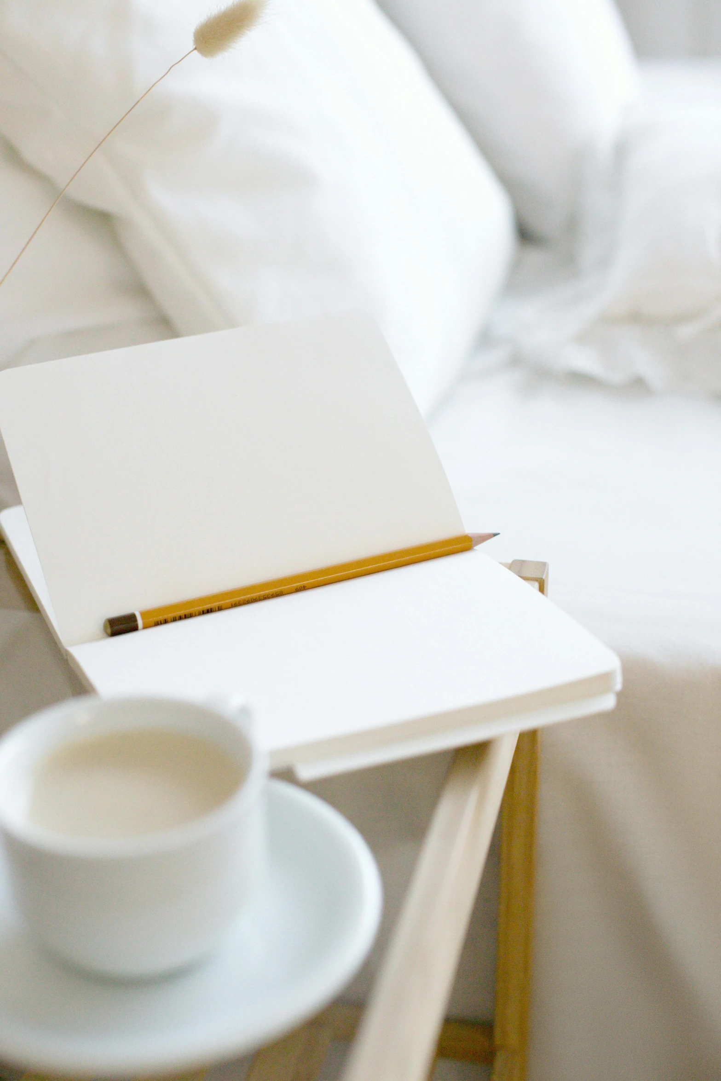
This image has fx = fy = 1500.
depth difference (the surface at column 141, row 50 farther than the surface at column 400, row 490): 14 cm.
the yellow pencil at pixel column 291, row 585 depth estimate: 63 cm.
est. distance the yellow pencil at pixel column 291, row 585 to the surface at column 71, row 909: 22 cm.
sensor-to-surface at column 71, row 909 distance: 44 cm.
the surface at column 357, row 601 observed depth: 62 cm.
